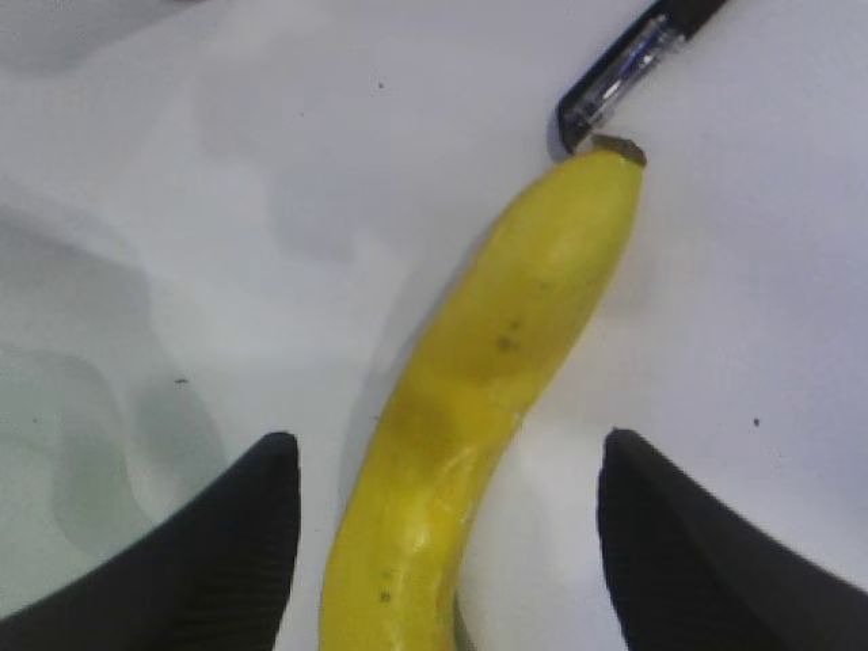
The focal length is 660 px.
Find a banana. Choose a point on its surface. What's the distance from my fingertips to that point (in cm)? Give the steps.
Where the fingertips would meet: at (447, 479), depth ≈ 12.0 cm
Banana: at (488, 393), depth ≈ 15.5 cm
Forward = object depth − fingertip depth = 15.5 − 12.0 = 3.5 cm
Right of the fingertips ≈ 1.0 cm
Down from the fingertips ≈ -1.1 cm
Total distance = √(forward² + right² + down²) = √(3.5² + 1.0² + (-1.1)²) = 3.8 cm
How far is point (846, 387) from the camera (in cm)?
16.3
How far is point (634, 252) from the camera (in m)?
0.177
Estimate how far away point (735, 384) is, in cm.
17.1
